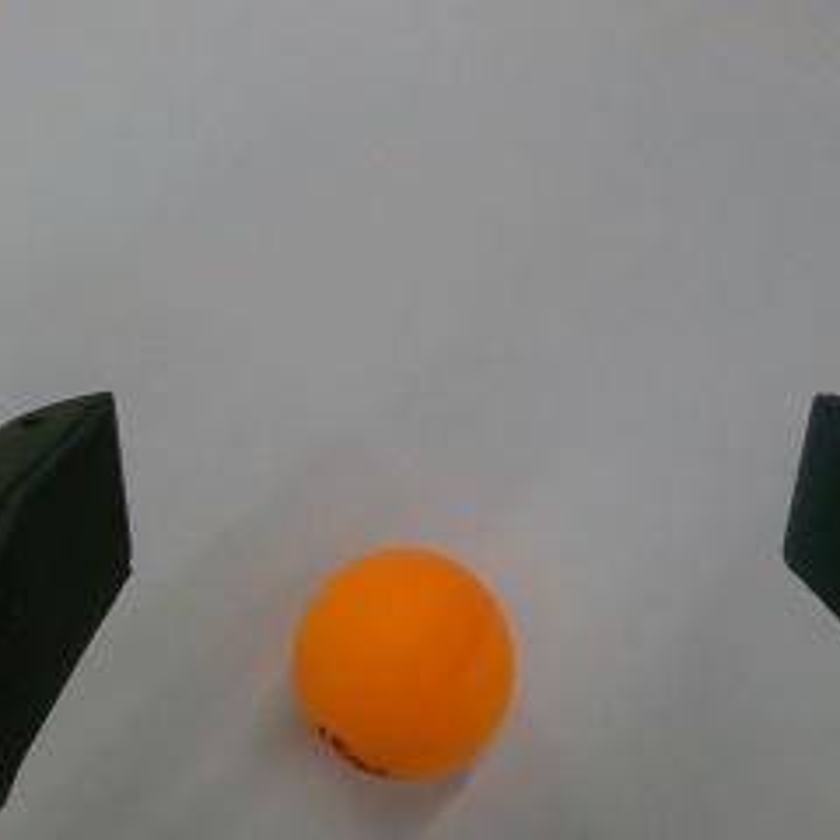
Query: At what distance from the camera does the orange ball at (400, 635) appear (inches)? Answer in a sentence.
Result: The camera sees the orange ball at (400, 635) at a depth of 4.9 inches.
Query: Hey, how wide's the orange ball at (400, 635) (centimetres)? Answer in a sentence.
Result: The orange ball at (400, 635) has a width of 3.8 centimetres.
